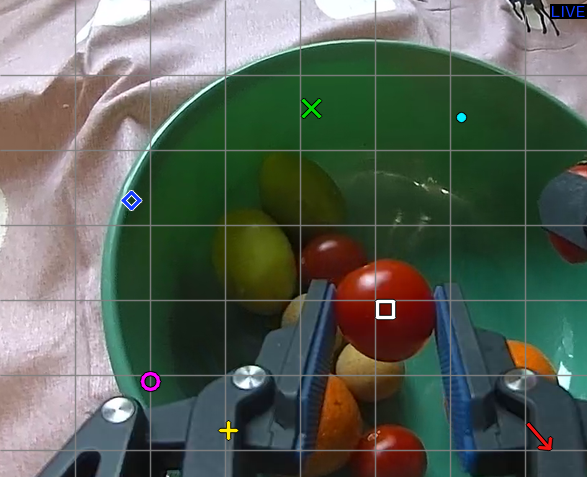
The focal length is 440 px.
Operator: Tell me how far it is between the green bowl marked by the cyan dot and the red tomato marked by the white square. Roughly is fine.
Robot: 13 cm.
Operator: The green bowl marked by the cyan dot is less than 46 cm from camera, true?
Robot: Yep.
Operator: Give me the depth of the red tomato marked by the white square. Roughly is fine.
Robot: 11 cm.
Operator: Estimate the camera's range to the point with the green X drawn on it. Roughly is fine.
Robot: 19 cm.
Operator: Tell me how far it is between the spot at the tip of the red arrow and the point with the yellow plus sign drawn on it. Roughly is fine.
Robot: 5 cm.
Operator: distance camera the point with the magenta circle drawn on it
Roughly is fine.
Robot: 11 cm.
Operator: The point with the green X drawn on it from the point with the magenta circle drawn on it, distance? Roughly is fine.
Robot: 13 cm.
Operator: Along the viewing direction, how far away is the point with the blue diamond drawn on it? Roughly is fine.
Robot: 13 cm.
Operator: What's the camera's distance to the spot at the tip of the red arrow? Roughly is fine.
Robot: 6 cm.
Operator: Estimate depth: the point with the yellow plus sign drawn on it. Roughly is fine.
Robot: 7 cm.
